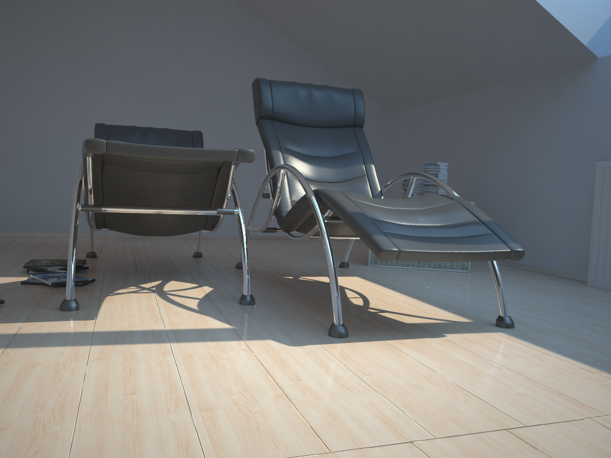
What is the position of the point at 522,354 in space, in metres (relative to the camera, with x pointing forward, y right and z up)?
(1.83, 0.75, -0.43)

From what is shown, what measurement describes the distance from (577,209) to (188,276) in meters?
2.66

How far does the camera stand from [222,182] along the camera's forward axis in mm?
2727

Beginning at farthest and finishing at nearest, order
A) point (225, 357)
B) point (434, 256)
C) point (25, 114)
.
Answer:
point (25, 114) > point (434, 256) > point (225, 357)

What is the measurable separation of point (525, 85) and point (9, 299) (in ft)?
12.5

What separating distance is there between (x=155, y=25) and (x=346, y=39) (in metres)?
1.93

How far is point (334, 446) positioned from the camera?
1.11 metres

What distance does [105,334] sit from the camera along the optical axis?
188cm

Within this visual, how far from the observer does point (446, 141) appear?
516cm

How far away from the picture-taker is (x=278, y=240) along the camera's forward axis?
578cm

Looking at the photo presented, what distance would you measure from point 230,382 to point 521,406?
770 millimetres

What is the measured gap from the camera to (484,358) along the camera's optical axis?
1.77m

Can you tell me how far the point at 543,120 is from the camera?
3975mm

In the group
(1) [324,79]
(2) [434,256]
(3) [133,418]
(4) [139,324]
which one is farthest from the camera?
(1) [324,79]

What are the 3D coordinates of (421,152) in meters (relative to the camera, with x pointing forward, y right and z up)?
(5.58, 1.22, 0.81)

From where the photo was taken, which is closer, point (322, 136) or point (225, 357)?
point (225, 357)

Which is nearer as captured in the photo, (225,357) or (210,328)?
(225,357)

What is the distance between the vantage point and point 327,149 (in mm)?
3327

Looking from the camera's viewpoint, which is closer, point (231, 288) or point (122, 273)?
point (231, 288)

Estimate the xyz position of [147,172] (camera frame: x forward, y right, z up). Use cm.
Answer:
(249, -74, 27)

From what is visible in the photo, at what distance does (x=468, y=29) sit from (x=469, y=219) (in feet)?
7.59

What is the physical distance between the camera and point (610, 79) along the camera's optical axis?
11.3ft

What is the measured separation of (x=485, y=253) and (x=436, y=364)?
1.66ft
